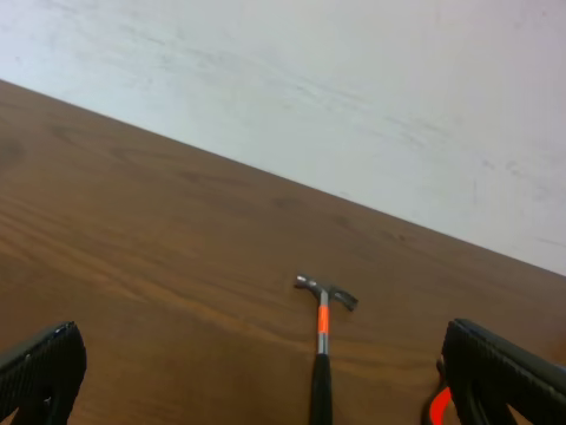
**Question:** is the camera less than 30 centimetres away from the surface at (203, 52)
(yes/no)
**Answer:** no

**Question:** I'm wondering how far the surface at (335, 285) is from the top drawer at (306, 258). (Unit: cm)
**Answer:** top drawer not found

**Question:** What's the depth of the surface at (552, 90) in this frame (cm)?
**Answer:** 53.0 centimetres

